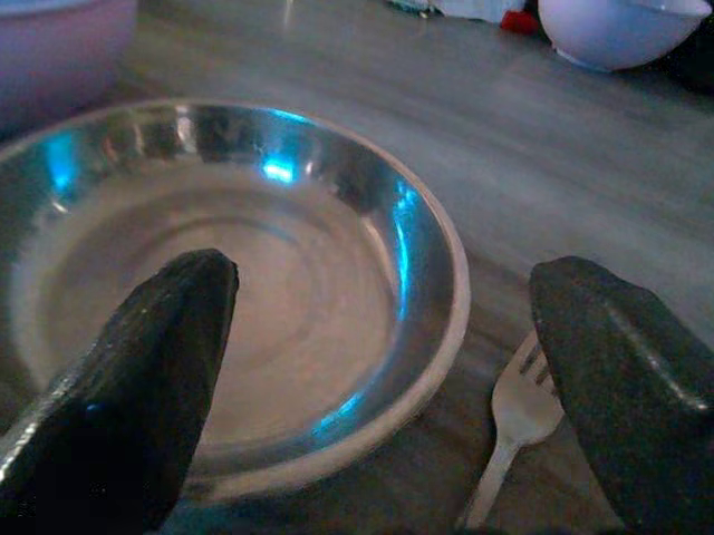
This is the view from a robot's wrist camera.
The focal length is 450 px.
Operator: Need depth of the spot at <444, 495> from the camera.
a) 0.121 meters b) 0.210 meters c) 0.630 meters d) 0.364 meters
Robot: a)
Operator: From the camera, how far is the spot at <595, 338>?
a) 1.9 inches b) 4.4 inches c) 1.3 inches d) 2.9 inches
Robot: d)
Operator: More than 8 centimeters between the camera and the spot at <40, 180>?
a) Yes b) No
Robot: a)
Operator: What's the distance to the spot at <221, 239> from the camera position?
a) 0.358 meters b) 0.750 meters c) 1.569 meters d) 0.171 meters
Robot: d)
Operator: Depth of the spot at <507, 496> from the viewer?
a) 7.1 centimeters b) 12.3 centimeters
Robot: b)
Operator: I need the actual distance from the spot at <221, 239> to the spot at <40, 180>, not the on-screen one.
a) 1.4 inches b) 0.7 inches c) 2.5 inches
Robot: c)
